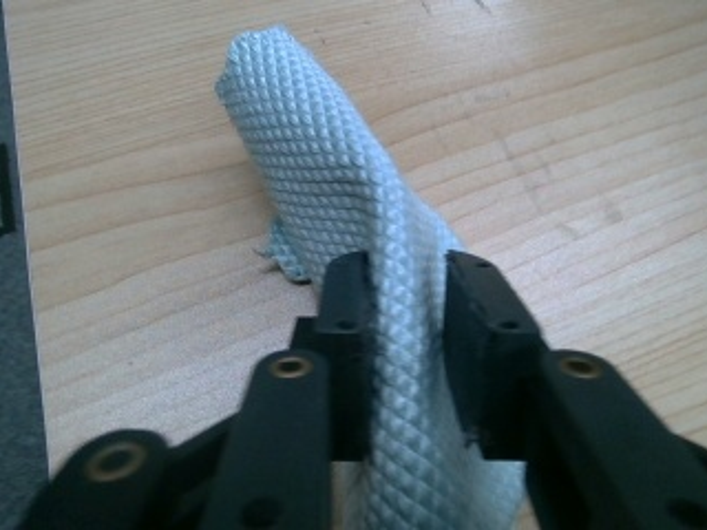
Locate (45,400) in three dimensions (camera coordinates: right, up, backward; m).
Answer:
(-0.078, -0.034, -0.120)

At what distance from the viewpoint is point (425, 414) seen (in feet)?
0.262

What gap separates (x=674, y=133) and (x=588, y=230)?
5.2 centimetres

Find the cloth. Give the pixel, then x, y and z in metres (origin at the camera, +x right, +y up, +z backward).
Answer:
(354, 208), at (0.000, 0.012, -0.099)

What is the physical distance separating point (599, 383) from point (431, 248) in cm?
5.0

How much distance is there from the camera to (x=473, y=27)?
0.575 feet

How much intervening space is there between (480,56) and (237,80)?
0.331 ft

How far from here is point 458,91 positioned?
16.3cm

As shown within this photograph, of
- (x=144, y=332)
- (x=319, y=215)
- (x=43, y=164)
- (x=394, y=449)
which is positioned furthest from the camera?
(x=43, y=164)

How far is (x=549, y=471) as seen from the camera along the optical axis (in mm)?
66

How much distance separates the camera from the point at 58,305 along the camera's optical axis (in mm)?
130

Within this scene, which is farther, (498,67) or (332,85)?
(498,67)

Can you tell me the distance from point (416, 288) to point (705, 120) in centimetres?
13.9

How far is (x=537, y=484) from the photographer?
69mm

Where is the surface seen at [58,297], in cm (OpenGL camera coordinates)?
(-8.1, -0.9, -13.1)

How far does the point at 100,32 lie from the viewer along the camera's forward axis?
0.170 m

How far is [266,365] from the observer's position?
69 millimetres

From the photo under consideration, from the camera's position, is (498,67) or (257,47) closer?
(257,47)
